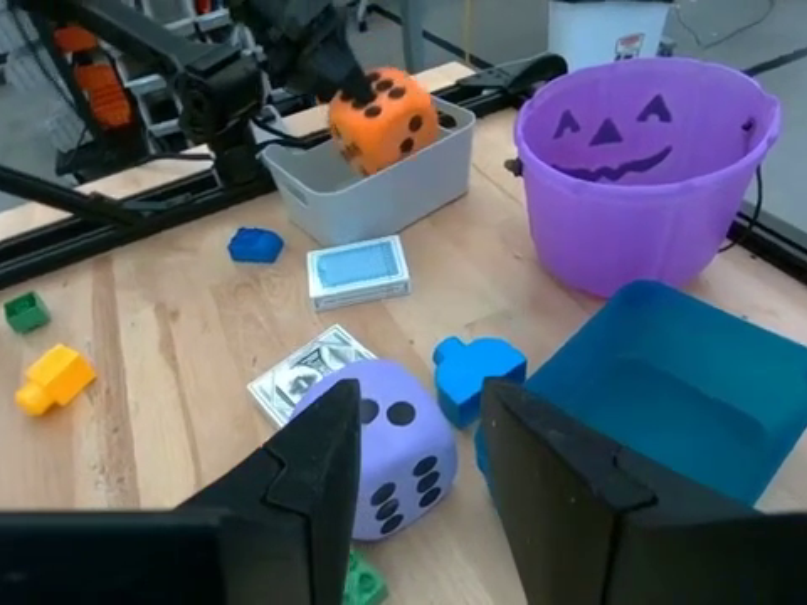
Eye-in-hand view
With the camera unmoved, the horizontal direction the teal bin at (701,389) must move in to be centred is left.
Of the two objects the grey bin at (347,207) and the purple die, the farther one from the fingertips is the grey bin.
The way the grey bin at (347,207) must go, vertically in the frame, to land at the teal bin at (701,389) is down.
